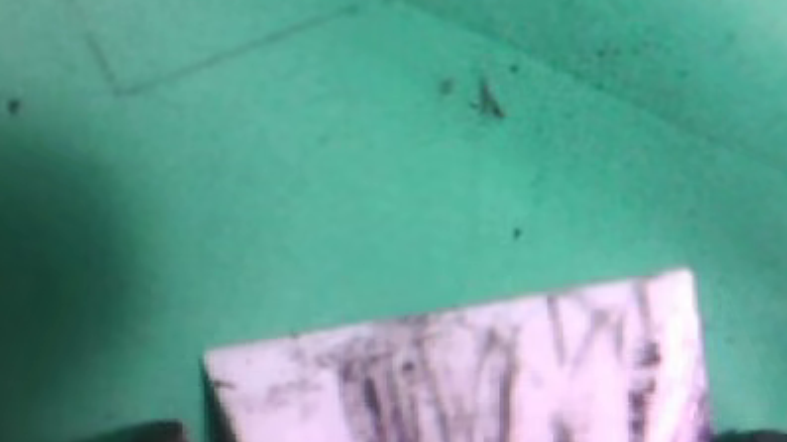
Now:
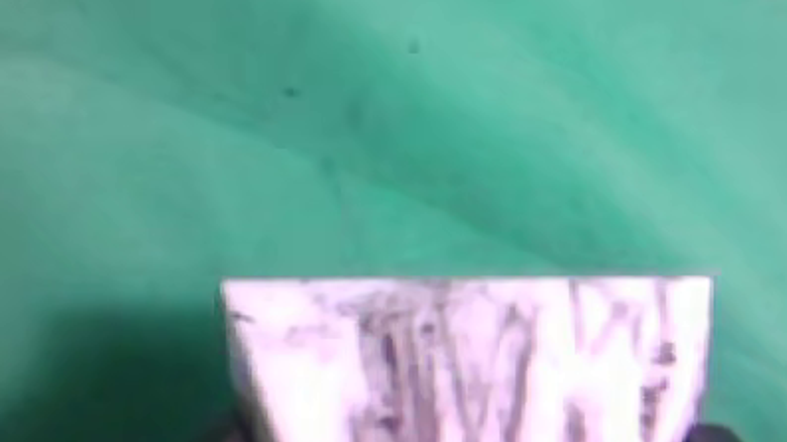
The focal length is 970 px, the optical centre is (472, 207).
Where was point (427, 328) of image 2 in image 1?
moved
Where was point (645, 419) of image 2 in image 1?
moved
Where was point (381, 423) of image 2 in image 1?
moved
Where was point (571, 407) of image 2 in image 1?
moved
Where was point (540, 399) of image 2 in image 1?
moved
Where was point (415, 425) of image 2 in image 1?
moved
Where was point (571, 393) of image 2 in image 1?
moved
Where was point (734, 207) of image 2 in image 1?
out of view
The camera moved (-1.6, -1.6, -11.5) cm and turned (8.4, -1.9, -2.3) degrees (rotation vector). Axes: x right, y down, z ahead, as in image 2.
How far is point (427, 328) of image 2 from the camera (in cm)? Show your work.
Same point in image 1: it moved, so can't triangulate
Depth ≈ 11.2 cm
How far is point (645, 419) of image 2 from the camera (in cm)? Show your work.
Same point in image 1: it moved, so can't triangulate
Depth ≈ 11.4 cm
